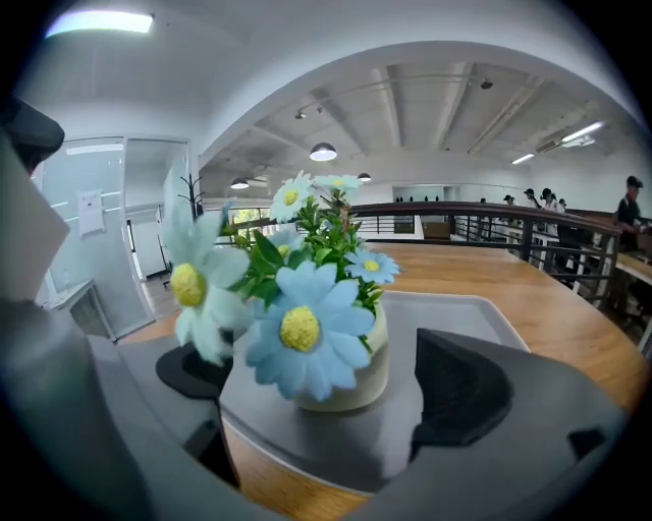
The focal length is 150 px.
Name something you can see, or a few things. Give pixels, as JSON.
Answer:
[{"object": "potted flower", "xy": [350, 365]}, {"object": "grey tray", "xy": [459, 315]}]

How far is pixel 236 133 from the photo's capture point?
5.090 feet
